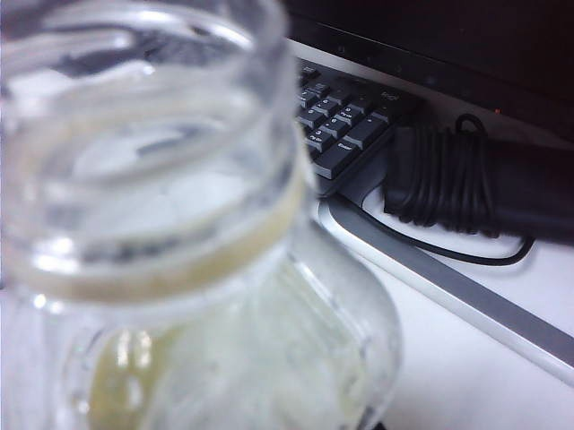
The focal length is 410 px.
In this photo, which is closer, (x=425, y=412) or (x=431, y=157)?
(x=425, y=412)

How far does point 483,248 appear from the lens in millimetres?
229

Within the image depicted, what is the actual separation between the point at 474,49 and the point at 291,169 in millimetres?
122

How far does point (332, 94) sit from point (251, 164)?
8.8 centimetres

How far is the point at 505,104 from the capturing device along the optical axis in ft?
0.624

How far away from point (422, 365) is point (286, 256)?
8.8 centimetres

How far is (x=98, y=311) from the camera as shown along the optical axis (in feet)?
0.667

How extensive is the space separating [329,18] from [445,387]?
20.2cm

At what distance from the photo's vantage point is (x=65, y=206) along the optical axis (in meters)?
0.237

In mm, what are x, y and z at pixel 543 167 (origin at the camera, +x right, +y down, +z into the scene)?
(141, -26, 229)

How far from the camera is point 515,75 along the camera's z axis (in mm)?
180

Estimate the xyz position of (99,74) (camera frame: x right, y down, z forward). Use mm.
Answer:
(-146, -105, 310)

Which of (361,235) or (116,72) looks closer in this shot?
(361,235)

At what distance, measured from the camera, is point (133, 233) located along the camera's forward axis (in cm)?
23.6

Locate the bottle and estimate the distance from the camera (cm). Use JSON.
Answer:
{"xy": [153, 178], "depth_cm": 26.1}

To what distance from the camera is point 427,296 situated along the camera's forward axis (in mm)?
215

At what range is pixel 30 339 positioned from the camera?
19.2cm
